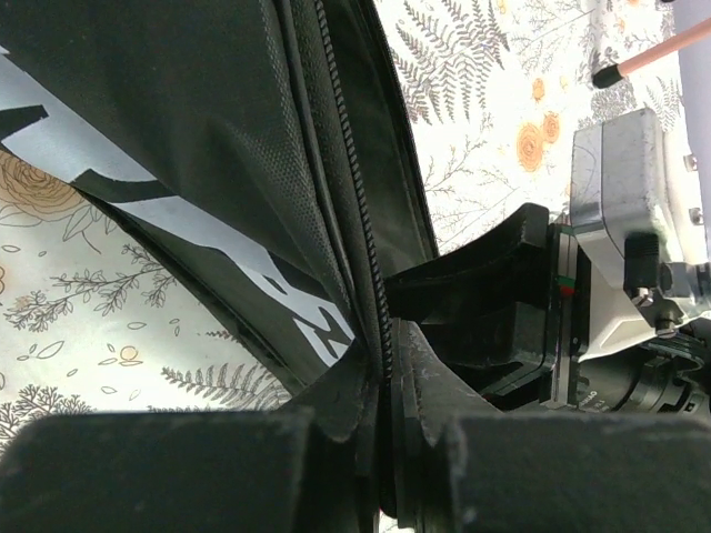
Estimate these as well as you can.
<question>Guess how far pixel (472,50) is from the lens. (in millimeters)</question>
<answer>377 mm</answer>
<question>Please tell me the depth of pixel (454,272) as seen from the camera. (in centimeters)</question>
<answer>20.4 cm</answer>
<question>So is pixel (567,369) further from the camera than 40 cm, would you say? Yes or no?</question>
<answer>no</answer>
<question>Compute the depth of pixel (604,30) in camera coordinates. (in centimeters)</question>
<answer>49.1 cm</answer>
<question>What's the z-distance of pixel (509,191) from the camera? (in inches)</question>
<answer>16.2 in</answer>
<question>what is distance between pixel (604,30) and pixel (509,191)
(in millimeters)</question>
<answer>244 mm</answer>
